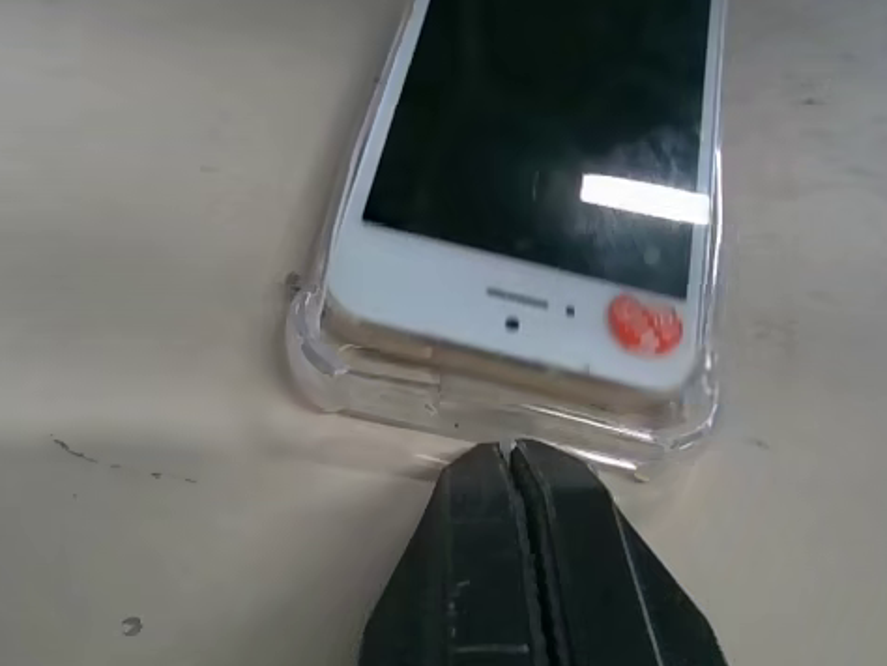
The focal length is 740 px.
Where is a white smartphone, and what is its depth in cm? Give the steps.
Position in the image: (528, 214)
Edge pixels: (367, 128), (715, 194)
Apparent span = sqrt((715 - 367)**2 + (194 - 128)**2) = 354 px
Actual span ~ 5.6 cm
Distance = focal length * actual span / apparent span = 740 * 5.6 / 354 = 11.7 cm
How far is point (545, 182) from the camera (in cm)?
11.2
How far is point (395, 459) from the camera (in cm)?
10.1
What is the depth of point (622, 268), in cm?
10.8
